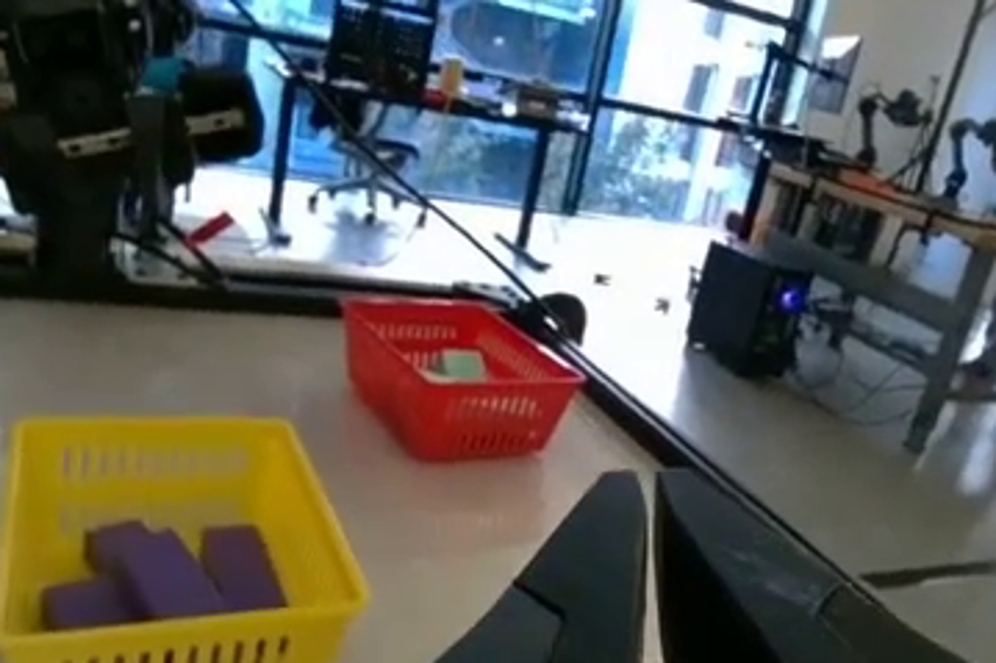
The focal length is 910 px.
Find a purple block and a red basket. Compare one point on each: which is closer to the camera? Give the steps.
Purple block: pixel (81, 606), depth: about 32.2 cm
Red basket: pixel (459, 423), depth: about 52.9 cm
Depths: 32.2 < 52.9
Closer: purple block
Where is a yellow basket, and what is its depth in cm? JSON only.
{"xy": [181, 472], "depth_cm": 39.8}
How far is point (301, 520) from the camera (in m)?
0.369
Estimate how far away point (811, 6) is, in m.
4.739
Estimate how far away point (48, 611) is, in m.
0.321
